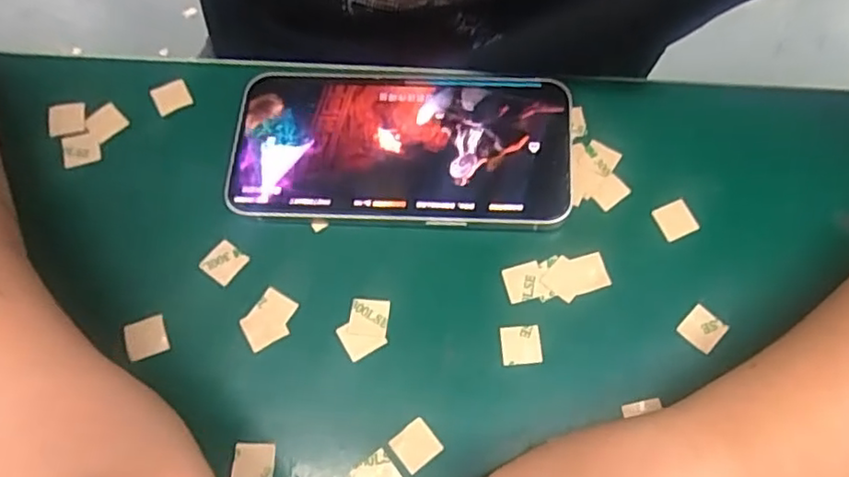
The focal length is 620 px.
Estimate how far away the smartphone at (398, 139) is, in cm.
27.3
